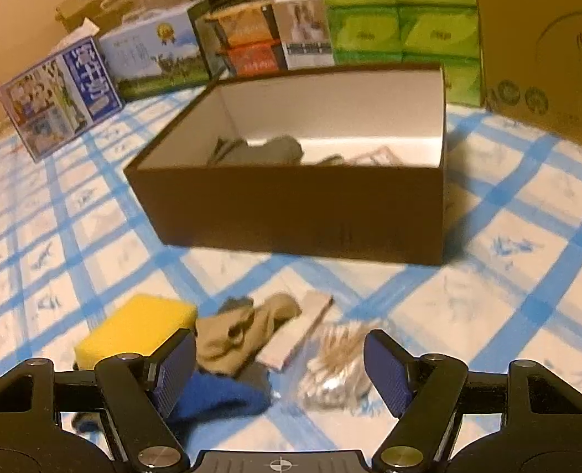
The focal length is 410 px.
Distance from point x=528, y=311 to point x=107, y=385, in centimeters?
Somewhere around 35.2 cm.

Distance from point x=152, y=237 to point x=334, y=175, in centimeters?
Somewhere around 29.0 cm.

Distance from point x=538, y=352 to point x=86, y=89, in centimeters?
Somewhere around 105.5 cm.

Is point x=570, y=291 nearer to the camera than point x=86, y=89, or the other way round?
Point x=570, y=291 is closer to the camera.

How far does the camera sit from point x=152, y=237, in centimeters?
That's 53.0 cm.

